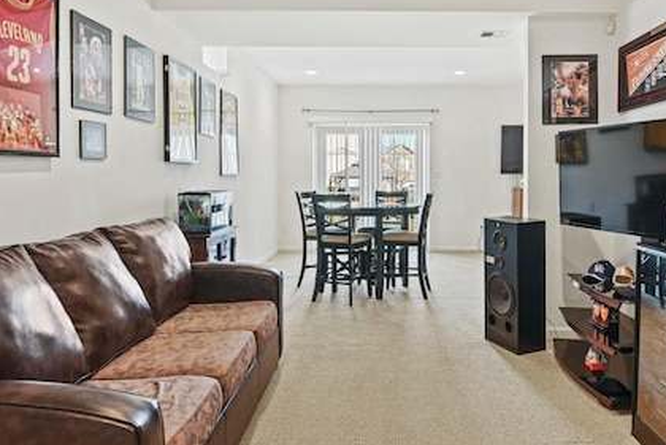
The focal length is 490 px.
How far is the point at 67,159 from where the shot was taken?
2.56 meters

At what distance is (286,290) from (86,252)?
303 cm

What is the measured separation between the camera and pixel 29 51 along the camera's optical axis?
2.23 meters

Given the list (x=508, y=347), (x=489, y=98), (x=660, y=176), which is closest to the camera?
(x=660, y=176)

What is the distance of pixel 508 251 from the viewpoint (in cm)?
324

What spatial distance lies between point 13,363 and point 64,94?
1.46 metres

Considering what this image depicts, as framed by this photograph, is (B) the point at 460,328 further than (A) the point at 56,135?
Yes

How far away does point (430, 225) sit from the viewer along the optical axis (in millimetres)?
7467

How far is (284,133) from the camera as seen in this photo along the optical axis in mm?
7559

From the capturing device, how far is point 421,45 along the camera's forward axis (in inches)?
160

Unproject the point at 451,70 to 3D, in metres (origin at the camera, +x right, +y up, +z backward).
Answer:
(1.54, 1.98, -6.12)

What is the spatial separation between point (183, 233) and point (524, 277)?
229 centimetres

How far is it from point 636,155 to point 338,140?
540 cm

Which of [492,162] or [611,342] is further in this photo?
[492,162]

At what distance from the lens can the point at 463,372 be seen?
9.66ft

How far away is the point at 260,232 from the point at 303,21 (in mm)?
3499

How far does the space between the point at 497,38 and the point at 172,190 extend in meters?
2.84

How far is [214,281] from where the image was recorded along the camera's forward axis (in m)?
3.02

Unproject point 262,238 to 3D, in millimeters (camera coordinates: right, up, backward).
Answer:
(-909, -195, -6660)

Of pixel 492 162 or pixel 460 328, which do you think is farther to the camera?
pixel 492 162

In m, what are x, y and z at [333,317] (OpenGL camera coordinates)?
(0.02, -0.78, -4.15)

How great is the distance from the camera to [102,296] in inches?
83.8

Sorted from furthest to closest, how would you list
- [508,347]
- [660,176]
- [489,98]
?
[489,98] > [508,347] > [660,176]
